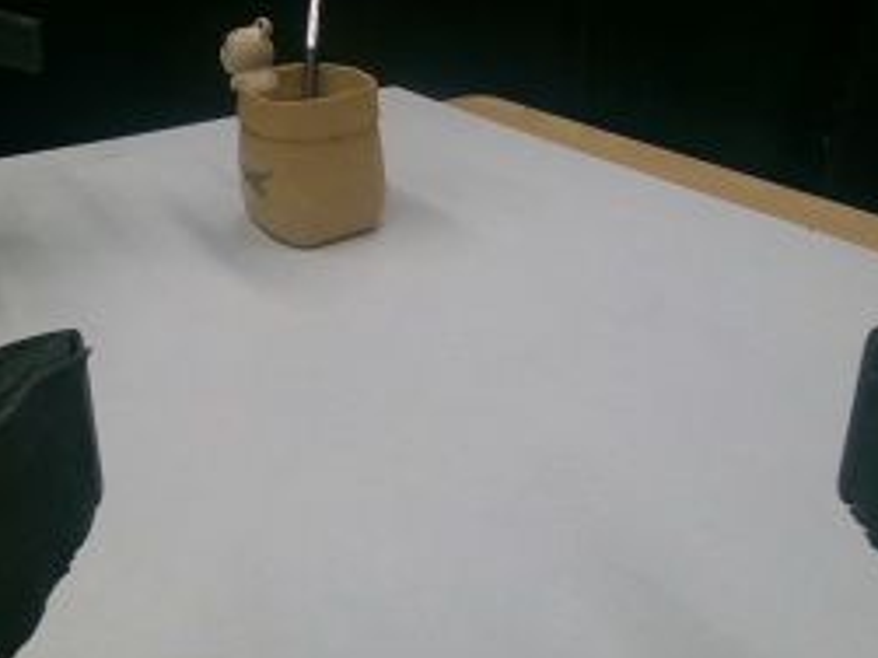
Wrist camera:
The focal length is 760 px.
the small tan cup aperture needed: 7.2 cm
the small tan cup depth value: 36.7 cm
